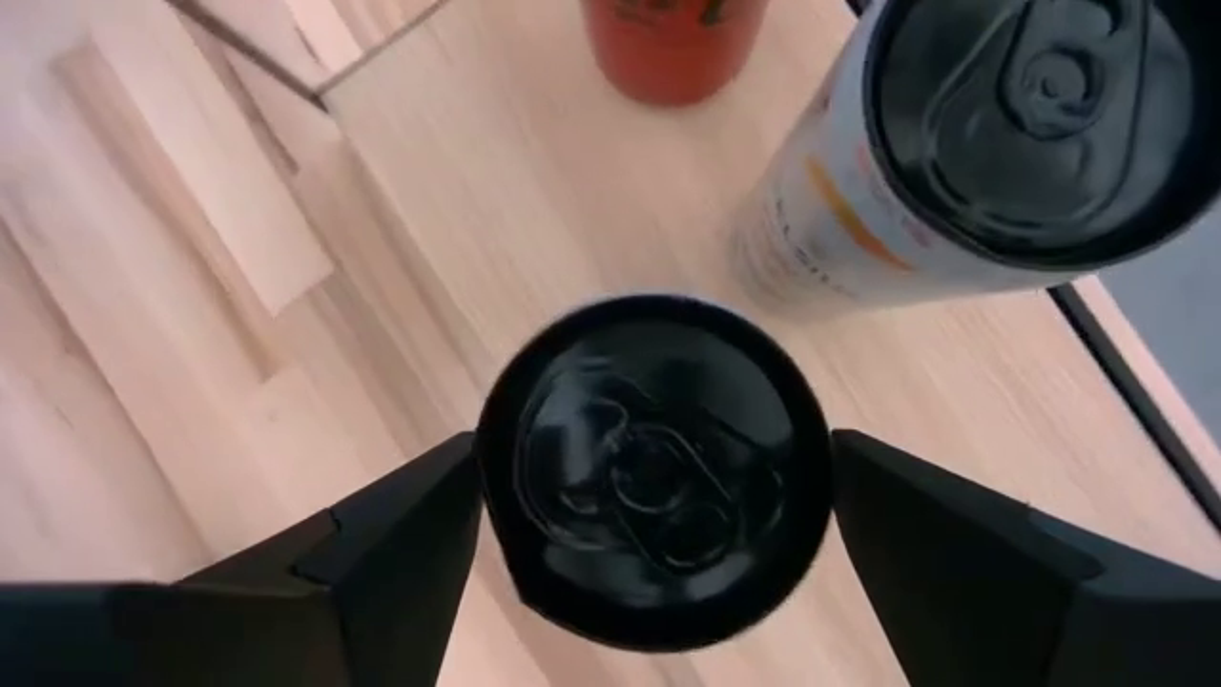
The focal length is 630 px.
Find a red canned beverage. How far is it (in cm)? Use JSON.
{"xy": [672, 44], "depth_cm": 18.8}
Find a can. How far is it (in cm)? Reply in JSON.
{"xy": [994, 163], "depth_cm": 9.1}
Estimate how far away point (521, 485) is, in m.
0.099
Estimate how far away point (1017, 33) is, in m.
0.090
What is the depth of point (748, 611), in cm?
9.7
